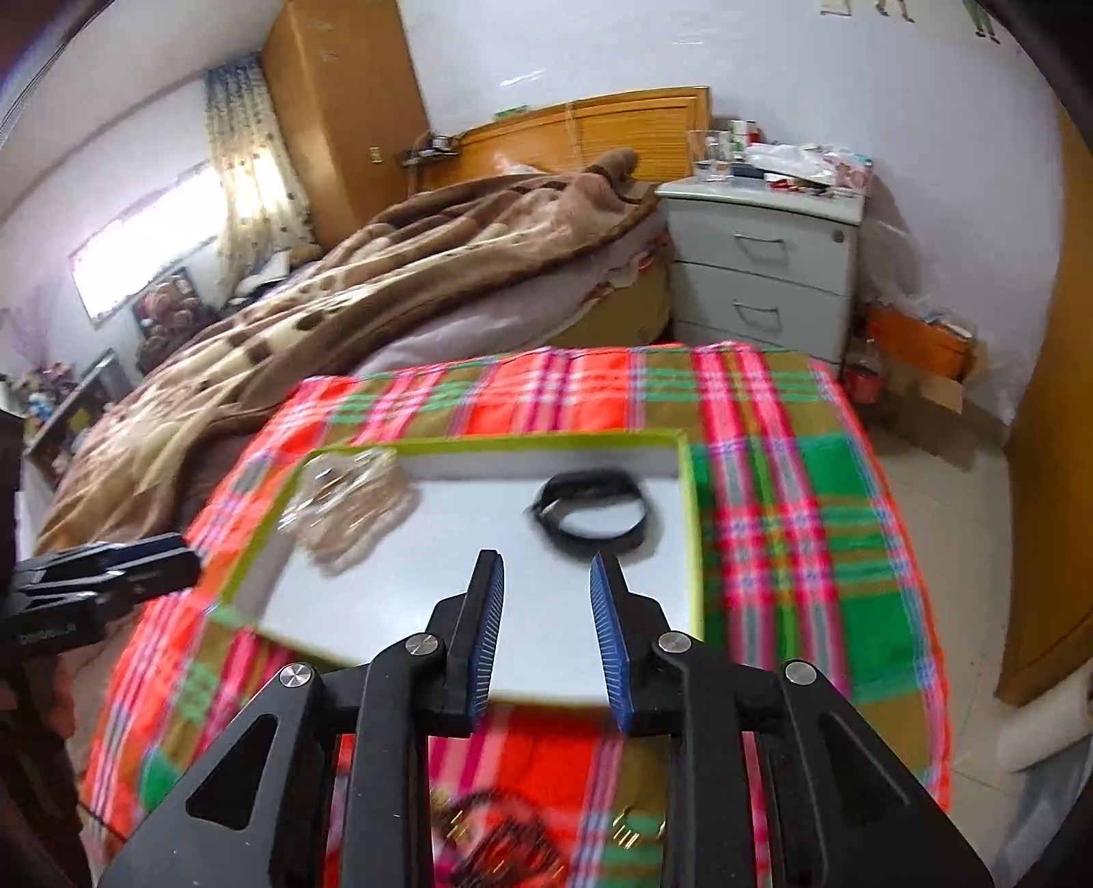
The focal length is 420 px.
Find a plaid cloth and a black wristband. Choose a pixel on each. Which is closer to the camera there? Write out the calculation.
Plaid cloth: at (810, 572), depth ≈ 18.3 cm
Black wristband: at (598, 485), depth ≈ 24.4 cm
Depths: 18.3 < 24.4
Answer: plaid cloth
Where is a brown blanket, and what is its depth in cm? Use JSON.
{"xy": [449, 269], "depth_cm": 63.0}
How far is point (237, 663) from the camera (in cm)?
20.3
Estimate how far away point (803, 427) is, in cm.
25.6
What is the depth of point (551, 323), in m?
0.68
